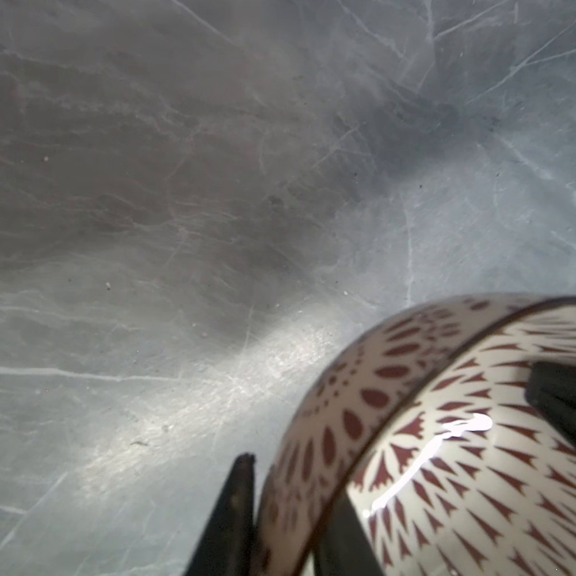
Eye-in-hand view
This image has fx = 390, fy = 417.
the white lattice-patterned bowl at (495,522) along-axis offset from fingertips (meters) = 0.012
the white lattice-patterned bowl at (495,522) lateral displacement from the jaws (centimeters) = right 6.7
